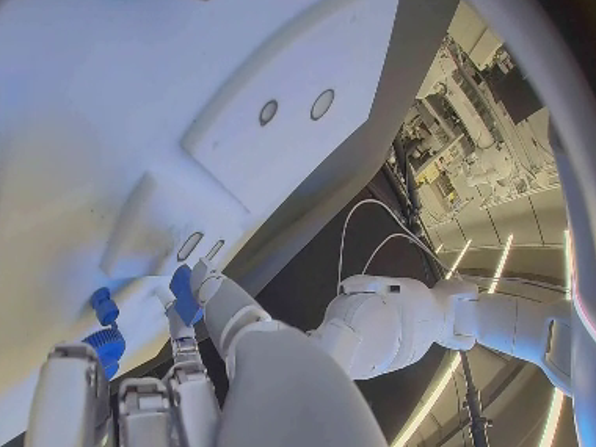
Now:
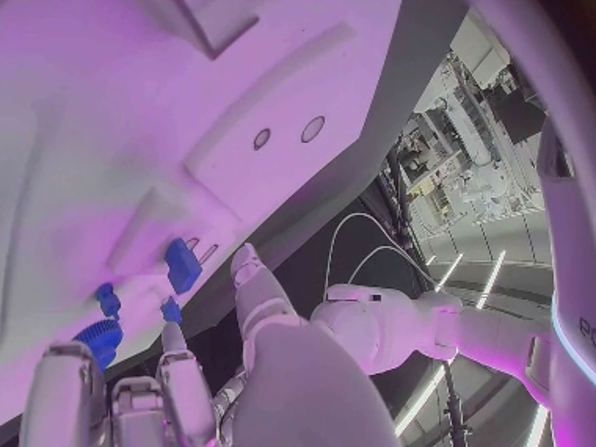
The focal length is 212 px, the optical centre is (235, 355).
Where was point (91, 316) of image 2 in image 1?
[87, 326]
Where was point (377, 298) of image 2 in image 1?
[395, 289]
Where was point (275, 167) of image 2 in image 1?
[284, 148]
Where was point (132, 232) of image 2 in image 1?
[125, 228]
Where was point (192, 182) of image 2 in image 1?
[192, 165]
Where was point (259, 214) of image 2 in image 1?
[268, 203]
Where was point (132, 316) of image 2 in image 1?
[133, 323]
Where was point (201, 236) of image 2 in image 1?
[205, 230]
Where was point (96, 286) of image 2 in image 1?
[91, 292]
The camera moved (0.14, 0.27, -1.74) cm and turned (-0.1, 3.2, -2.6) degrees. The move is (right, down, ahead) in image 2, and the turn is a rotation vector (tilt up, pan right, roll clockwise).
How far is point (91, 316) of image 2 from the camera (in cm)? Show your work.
Match in image 1: (87, 326)
Lens distortion: too large to triangulate
Depth ~ 14.0 cm
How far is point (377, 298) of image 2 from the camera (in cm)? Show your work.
Match in image 1: (395, 289)
Lens distortion: too large to triangulate
Depth ~ 24.0 cm
